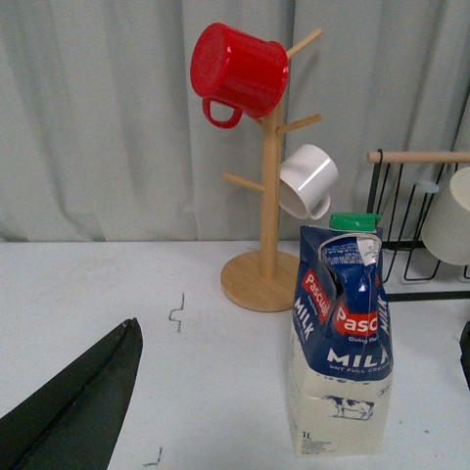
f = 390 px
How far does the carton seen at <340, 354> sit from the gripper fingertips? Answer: 0.158 meters
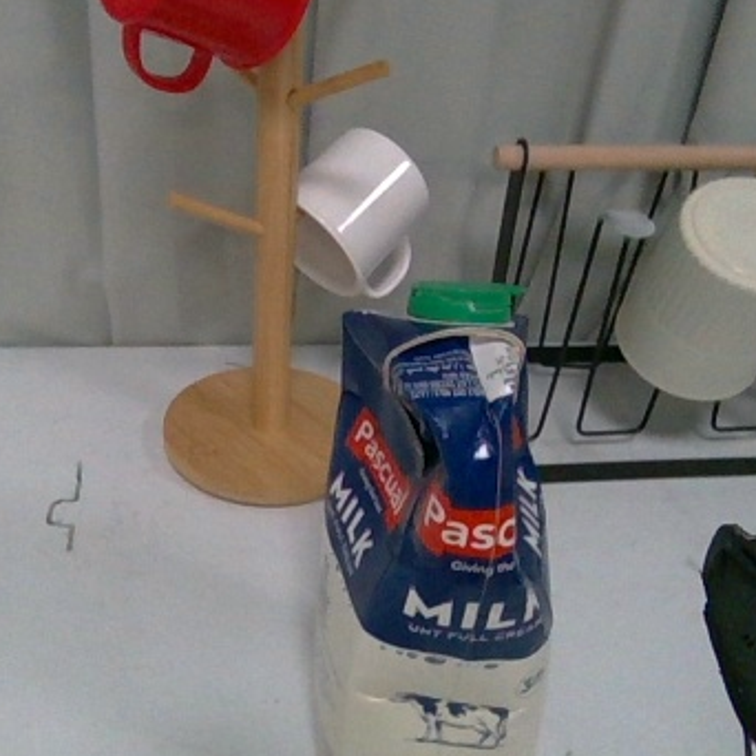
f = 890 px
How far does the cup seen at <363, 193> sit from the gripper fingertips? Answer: 0.373 meters
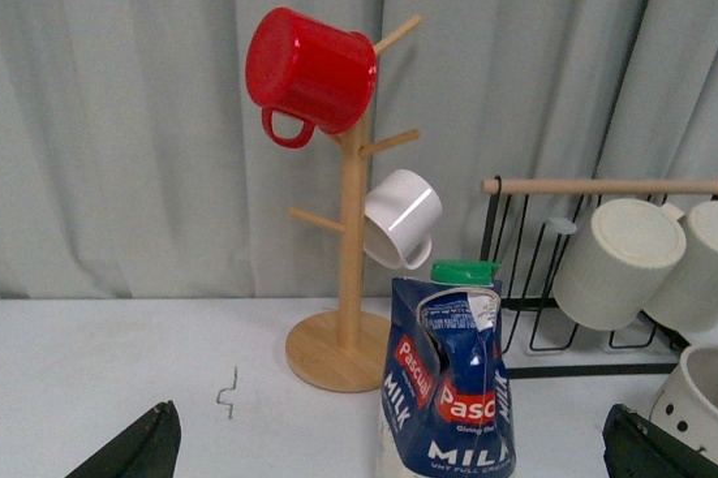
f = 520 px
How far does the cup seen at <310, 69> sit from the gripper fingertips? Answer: 0.290 meters
